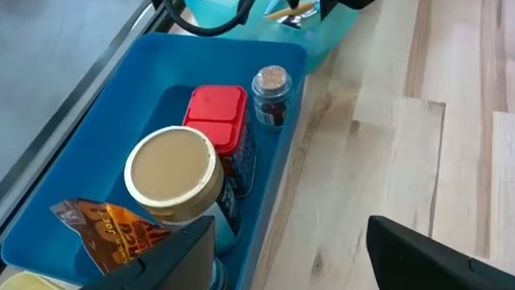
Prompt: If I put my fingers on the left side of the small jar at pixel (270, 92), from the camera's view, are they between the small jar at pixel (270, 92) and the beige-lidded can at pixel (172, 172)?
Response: yes

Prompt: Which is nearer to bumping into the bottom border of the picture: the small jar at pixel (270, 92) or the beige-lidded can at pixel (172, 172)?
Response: the beige-lidded can

